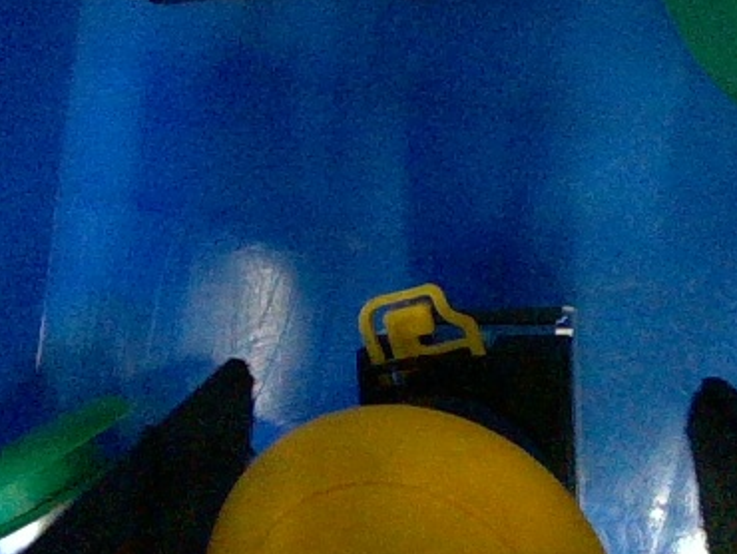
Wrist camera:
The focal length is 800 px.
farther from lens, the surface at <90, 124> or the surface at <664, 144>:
surface at <90, 124>
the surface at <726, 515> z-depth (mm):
89
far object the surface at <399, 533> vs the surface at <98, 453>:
surface at <98, 453>
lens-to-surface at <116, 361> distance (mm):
162
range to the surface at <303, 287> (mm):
150
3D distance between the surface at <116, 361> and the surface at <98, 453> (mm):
19
